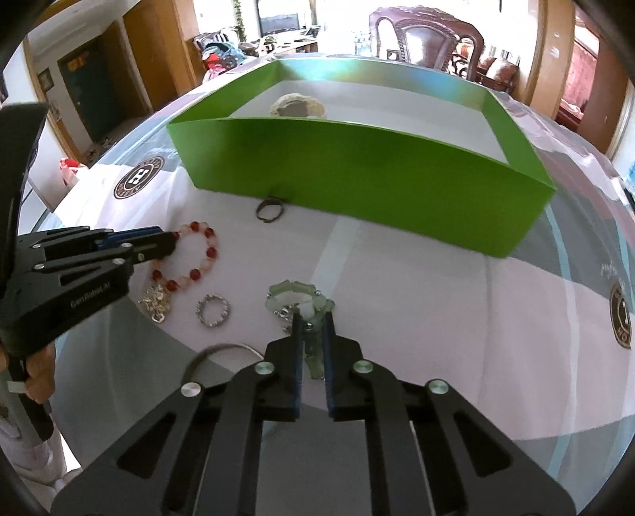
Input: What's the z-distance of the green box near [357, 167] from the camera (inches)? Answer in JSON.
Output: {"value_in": 5.2}
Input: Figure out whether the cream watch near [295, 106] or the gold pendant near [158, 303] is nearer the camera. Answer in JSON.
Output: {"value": "gold pendant"}
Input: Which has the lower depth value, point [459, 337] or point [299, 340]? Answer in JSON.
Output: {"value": "point [299, 340]"}
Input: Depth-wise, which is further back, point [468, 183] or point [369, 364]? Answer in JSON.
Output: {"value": "point [468, 183]"}
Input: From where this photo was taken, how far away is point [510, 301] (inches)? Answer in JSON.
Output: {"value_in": 5.0}
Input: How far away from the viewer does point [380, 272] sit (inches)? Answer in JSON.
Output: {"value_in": 5.8}
